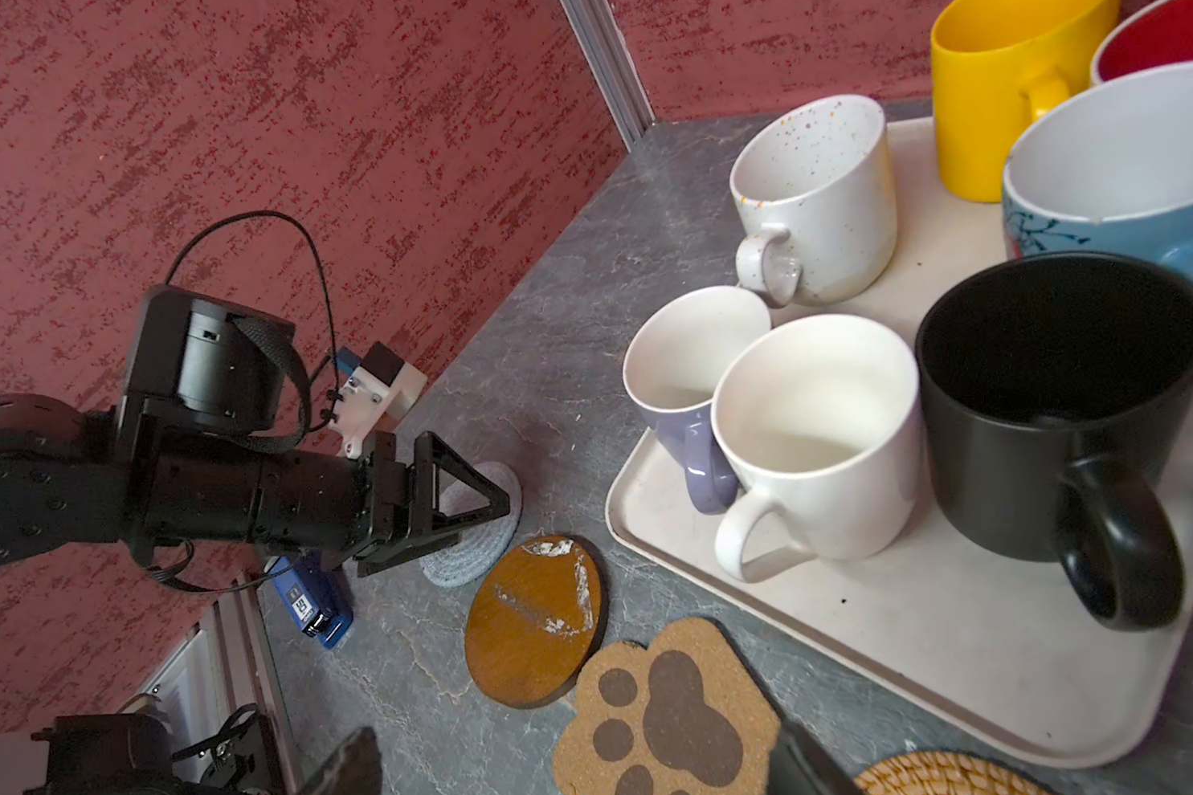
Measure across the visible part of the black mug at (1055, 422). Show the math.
True size ≈ 12.0 cm
Edge pixels: (1037, 562), (1079, 253)
Apparent size = sqrt((1079 - 1037)^2 + (562 - 253)^2) = 312 px
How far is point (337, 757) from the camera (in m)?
0.083
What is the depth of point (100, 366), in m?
0.498
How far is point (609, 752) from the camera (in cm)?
29.4
